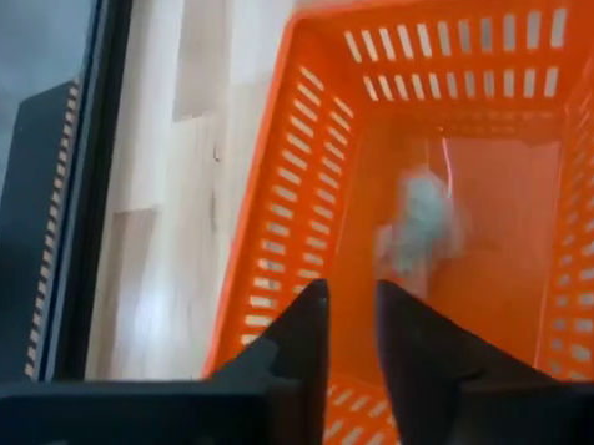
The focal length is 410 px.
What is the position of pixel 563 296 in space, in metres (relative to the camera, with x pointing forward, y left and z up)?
(0.121, -0.083, -0.023)

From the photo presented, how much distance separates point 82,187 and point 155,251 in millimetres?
70

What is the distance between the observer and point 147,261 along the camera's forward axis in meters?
0.241

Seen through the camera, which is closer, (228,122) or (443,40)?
(443,40)

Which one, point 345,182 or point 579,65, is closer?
point 579,65

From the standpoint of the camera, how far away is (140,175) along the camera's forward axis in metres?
0.262

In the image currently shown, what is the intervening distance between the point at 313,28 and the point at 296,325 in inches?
4.68

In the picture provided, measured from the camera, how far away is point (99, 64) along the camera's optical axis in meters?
0.284

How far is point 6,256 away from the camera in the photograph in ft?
6.016

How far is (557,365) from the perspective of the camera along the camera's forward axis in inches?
4.60

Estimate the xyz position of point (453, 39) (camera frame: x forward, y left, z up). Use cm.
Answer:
(13.8, -5.4, 6.4)

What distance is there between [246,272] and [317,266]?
1.62 inches

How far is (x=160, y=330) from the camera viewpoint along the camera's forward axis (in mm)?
225

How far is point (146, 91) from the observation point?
278 mm

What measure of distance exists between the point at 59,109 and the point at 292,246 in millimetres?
2115

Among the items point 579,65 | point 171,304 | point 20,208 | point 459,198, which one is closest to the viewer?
point 579,65

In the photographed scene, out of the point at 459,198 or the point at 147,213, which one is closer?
the point at 459,198

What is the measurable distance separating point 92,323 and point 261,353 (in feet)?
0.737

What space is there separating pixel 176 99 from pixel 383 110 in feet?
0.468

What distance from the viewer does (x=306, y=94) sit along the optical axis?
16.1 cm

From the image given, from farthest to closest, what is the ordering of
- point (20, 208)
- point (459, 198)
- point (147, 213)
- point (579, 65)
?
point (20, 208), point (147, 213), point (459, 198), point (579, 65)

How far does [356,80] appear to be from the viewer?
0.172m

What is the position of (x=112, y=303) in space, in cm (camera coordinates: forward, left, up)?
(24.7, 11.1, -4.9)
